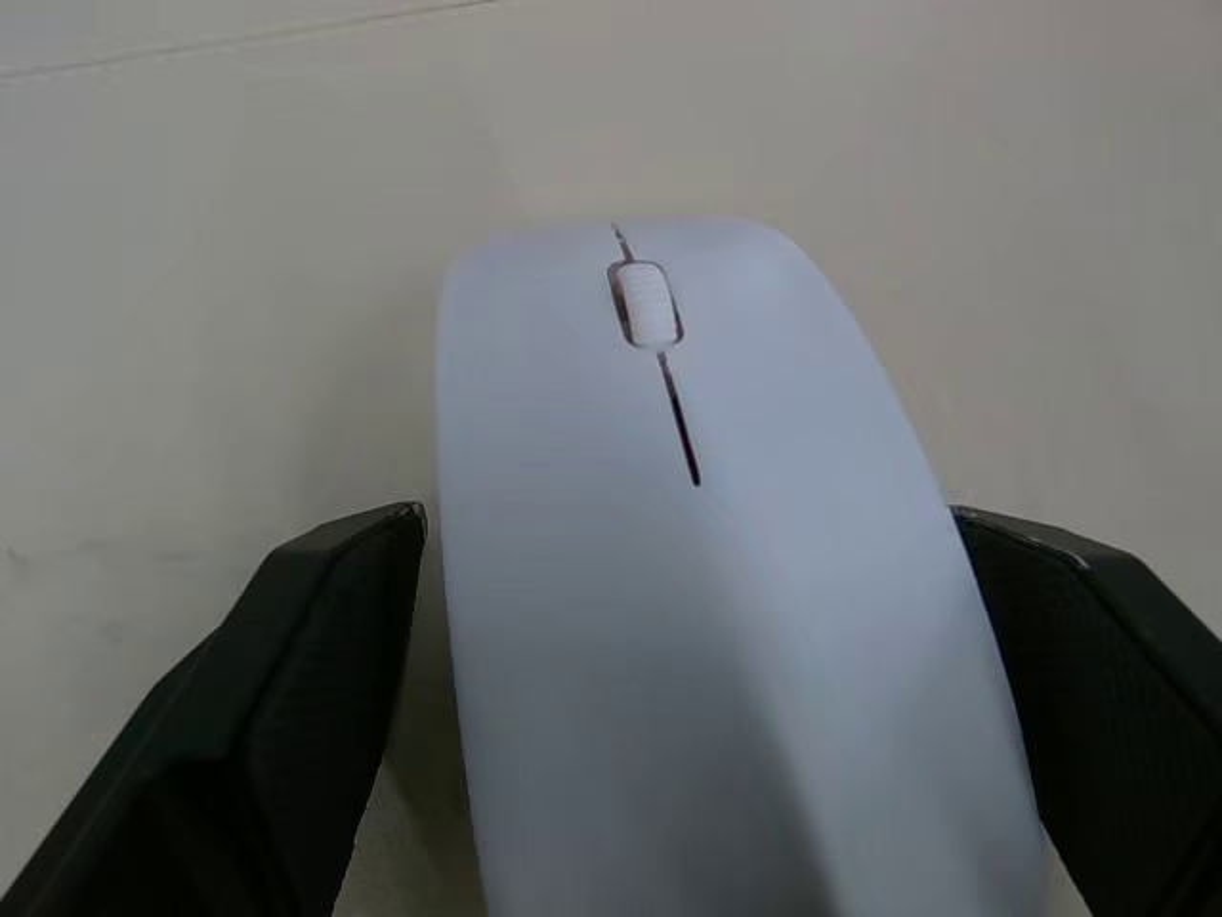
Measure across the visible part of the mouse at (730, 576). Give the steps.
Physical size: about 5.4 cm
Edges: (449, 600), (965, 557)
Apparent size = sqrt((965 - 449)^2 + (600 - 557)^2) = 518 px
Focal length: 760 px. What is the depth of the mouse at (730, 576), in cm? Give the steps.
Distance from the camera = focal length * physical size / apparent size = 760 * 5.4 / 518 = 7.9 cm
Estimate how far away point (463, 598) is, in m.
0.074
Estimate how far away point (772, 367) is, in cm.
9.0
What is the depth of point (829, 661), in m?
0.069
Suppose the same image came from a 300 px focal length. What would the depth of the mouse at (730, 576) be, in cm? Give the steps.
Distance from the camera = focal length * physical size / apparent size = 300 * 5.4 / 518 = 3.1 cm
